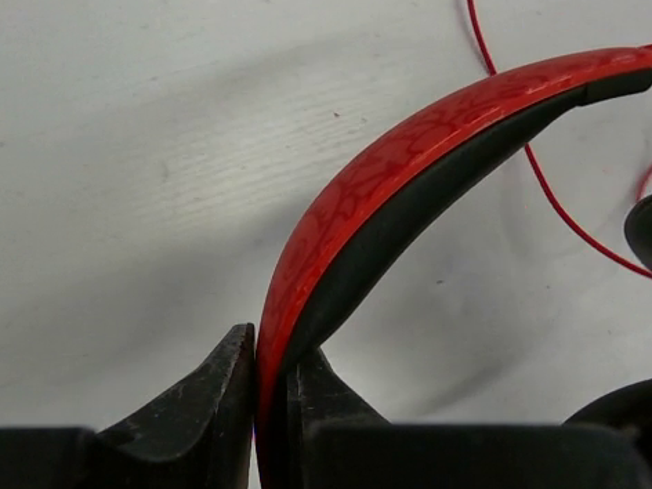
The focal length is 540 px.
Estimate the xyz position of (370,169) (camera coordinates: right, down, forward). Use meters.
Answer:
(0.009, -0.015, 0.110)

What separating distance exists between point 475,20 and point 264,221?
146 millimetres

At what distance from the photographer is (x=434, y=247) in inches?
10.93

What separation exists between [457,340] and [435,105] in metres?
0.190

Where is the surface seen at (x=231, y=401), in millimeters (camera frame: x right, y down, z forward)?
(-17, 28, 93)

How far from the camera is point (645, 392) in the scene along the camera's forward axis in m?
0.178

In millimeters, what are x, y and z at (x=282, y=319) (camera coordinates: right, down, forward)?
(-9, 15, 107)

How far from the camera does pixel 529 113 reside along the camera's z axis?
0.107 metres

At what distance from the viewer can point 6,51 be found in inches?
8.95

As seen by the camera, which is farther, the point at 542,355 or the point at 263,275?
the point at 542,355

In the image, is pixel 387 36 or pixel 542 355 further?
pixel 542 355

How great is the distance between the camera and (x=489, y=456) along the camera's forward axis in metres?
0.036

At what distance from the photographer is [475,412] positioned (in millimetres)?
285

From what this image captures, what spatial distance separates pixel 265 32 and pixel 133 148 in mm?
81

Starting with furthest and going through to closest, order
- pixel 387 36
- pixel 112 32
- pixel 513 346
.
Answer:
pixel 513 346, pixel 387 36, pixel 112 32

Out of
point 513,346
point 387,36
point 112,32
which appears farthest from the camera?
point 513,346

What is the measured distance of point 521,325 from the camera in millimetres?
291

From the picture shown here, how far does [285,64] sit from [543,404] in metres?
0.222

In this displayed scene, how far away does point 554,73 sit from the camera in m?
0.109

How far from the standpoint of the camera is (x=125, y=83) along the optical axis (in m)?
0.240

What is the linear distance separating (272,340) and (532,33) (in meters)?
0.248

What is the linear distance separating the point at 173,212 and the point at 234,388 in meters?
0.161
